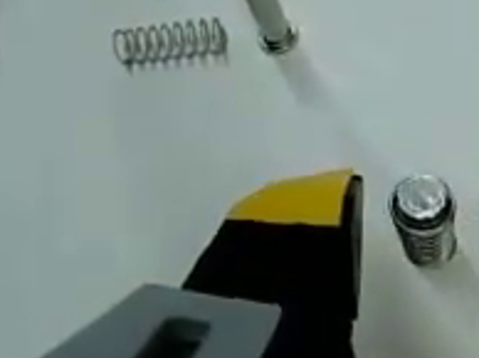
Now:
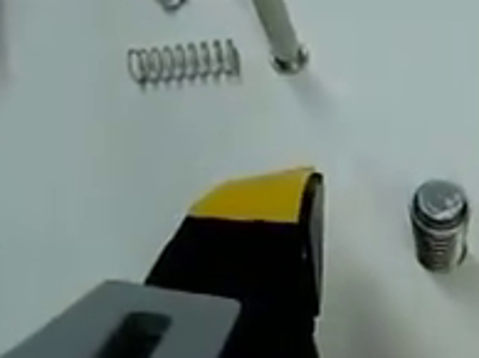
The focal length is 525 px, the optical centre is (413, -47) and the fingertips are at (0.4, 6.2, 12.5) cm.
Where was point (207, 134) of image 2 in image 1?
[193, 116]
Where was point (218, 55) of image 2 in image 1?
[204, 35]
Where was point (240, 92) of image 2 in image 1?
[227, 73]
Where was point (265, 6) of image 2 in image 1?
out of view
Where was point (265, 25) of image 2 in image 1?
[251, 4]
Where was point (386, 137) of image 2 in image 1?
[378, 119]
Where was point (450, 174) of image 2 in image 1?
[433, 169]
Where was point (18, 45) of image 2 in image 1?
[6, 26]
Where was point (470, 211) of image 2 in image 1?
[455, 208]
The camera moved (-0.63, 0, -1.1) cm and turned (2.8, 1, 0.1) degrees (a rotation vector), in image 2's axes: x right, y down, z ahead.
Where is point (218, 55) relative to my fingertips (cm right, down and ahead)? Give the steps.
In image 1: (204, 35)
Lens distortion: too large to triangulate
Depth: about 22.0 cm
Right of the camera: about -8.7 cm
Down from the camera: about 4.6 cm
From the fingertips = (right, down, depth) - fingertips = (-8.7, 4.6, 22.0) - (0.4, 6.2, 12.5) = (-9.1, -1.6, 9.5) cm
Between the fingers? no
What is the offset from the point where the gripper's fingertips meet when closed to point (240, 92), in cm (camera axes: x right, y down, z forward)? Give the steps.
In image 1: (227, 73)
Lens distortion: significant, but it mostly cancels in the depth
With the camera's turn undone = (227, 73) rotated by (-2.8, -1, -0.1) degrees = (214, 102)
Shift in x = 214 - 240 = -26 px
Pixels from centre = 214 - 413 = -199 px
Depth = (focal length * move right - pixels from centre * move ahead) / shift = (525 * (-0.63) - (-199) * (-1.1)) / (-26) = (-330.75 - 218.9) / (-26) = -549.65 / (-26) = 21.1 cm
Right of the camera: about -7.4 cm
Down from the camera: about 6.0 cm
From the fingertips = (right, down, depth) - fingertips = (-7.4, 6.0, 21.1) - (0.4, 6.2, 12.5) = (-7.8, -0.2, 8.6) cm
Between the fingers? no
